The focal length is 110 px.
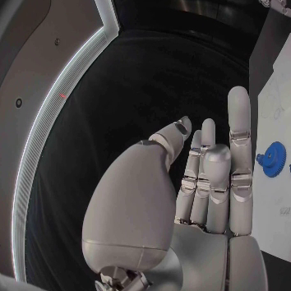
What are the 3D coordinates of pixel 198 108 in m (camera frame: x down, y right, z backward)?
(-0.191, 0.317, -0.622)

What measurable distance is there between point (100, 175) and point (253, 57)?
3.445ft

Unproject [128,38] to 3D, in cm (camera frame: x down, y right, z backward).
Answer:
(-109.6, -26.3, -121.4)

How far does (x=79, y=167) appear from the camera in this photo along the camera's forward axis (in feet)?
2.525

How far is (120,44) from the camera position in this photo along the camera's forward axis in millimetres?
1210

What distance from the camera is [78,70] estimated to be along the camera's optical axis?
1207mm

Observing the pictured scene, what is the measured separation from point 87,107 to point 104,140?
0.406m

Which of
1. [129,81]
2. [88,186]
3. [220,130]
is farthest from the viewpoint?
[129,81]

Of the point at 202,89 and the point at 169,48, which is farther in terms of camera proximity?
the point at 169,48

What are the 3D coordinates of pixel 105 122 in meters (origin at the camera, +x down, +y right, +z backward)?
(-0.140, -0.296, -0.810)

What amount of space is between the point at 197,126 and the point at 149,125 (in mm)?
283

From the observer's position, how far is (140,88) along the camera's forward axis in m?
0.811

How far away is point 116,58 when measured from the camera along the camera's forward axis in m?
1.098

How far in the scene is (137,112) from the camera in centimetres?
74.0

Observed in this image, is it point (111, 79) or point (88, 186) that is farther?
point (111, 79)

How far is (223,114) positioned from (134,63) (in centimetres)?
82.8

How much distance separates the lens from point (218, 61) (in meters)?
0.704

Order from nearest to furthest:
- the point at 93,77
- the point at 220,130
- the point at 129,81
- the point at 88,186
1. the point at 220,130
2. the point at 88,186
3. the point at 129,81
4. the point at 93,77

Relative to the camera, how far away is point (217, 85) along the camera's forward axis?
25.07 inches

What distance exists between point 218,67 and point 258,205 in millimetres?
876

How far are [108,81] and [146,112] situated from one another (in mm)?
536

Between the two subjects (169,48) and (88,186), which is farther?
(169,48)

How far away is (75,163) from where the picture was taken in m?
0.801
